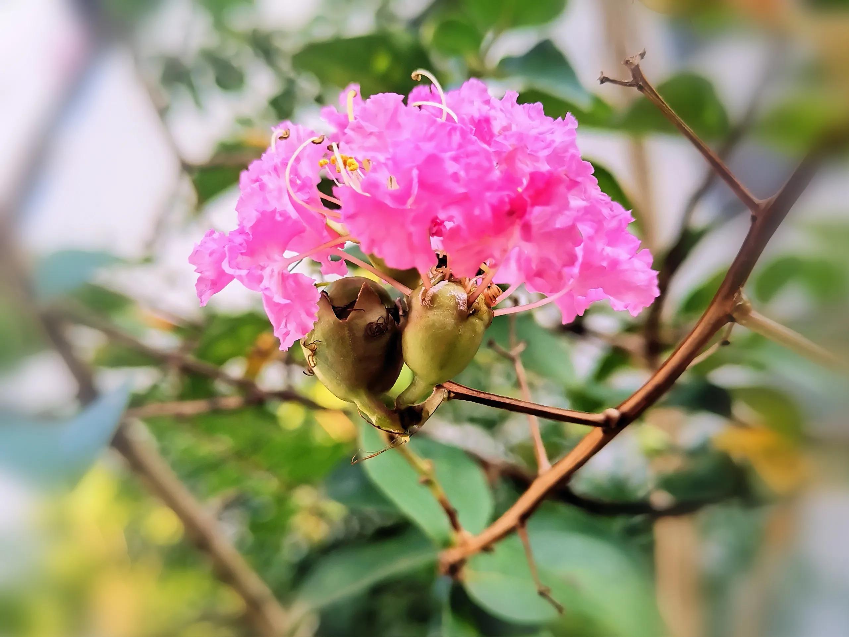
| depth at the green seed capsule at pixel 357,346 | 6 centimetres |
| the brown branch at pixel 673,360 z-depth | 7 centimetres |
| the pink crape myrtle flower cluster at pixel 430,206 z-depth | 6 centimetres |
